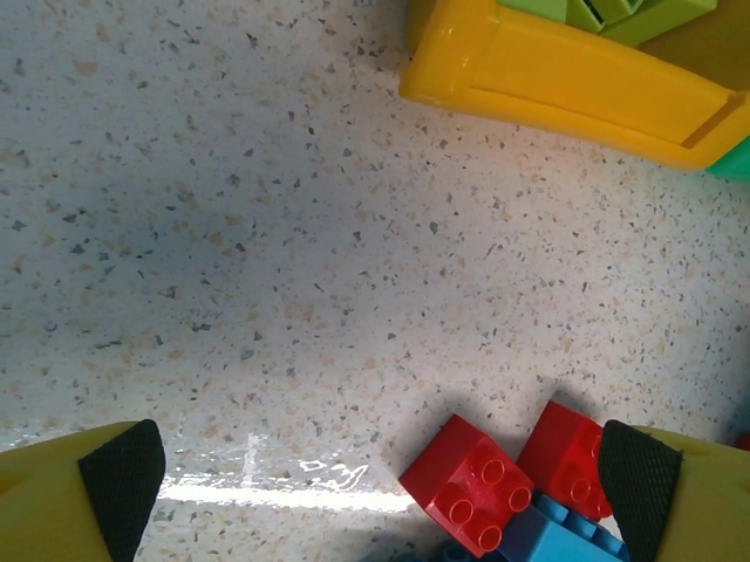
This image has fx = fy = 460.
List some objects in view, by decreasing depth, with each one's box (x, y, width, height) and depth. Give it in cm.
red toy brick: [518, 400, 94, 121]; 16.5 cm
teal plastic object: [708, 136, 42, 48]; 15.9 cm
red toy brick: [400, 414, 133, 143]; 14.7 cm
blue toy brick: [498, 494, 131, 68]; 14.6 cm
yellow plastic bin: [400, 0, 350, 170]; 11.3 cm

